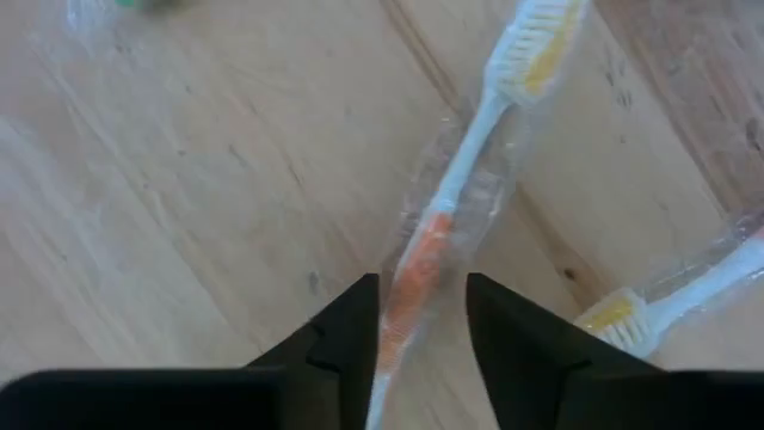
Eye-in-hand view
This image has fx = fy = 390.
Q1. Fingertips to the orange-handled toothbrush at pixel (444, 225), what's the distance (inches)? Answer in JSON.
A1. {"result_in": 0.8}

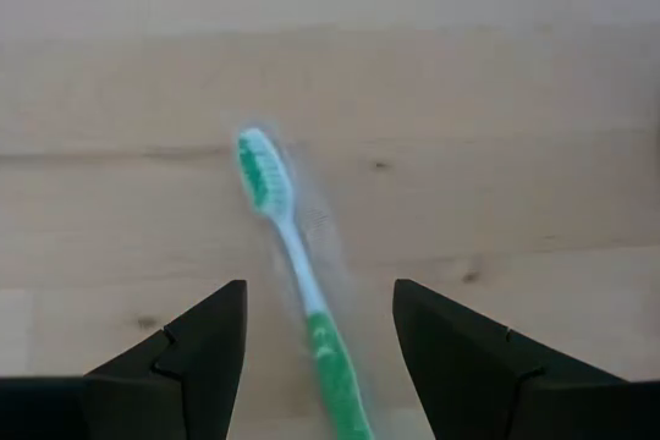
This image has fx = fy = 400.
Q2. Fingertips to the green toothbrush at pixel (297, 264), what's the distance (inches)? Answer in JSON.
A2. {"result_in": 1.0}

